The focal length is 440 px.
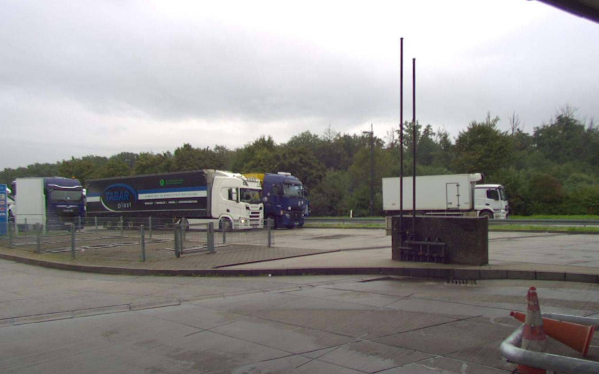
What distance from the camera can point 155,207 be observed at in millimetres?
31497

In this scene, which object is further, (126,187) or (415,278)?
(126,187)

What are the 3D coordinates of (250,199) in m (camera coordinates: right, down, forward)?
(-3.22, 0.83, 28.99)

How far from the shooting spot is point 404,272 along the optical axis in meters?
9.30

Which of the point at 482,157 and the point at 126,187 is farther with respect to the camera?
the point at 482,157

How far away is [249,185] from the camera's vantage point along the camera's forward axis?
96.0 ft

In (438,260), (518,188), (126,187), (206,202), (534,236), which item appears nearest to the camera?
(438,260)

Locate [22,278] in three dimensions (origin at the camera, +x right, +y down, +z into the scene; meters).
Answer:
(-6.31, 2.04, 10.03)

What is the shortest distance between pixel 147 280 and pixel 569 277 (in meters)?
8.58

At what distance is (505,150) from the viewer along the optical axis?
42.7 meters

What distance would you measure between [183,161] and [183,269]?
174 feet

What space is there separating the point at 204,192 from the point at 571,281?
24.2 m

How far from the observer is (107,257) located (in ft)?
38.8

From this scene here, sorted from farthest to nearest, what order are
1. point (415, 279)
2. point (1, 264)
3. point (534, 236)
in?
1. point (534, 236)
2. point (1, 264)
3. point (415, 279)

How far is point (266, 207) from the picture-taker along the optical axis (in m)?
31.2

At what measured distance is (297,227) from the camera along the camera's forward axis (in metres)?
33.0

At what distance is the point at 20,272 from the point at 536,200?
42231mm

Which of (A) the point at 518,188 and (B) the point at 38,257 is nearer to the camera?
(B) the point at 38,257

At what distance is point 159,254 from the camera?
12.8m

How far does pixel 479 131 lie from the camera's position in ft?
144

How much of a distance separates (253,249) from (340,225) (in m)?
19.2

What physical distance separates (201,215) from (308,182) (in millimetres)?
24594

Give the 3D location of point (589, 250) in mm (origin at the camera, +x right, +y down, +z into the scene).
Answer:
(9559, 2039, 14329)
